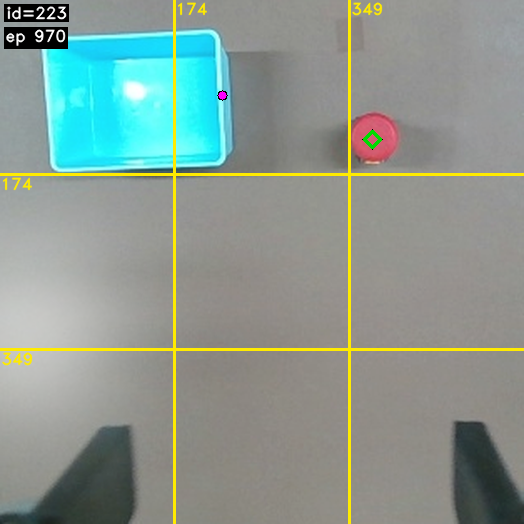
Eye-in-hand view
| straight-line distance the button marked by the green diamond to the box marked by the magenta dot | 0.125 m |
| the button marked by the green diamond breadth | 0.041 m |
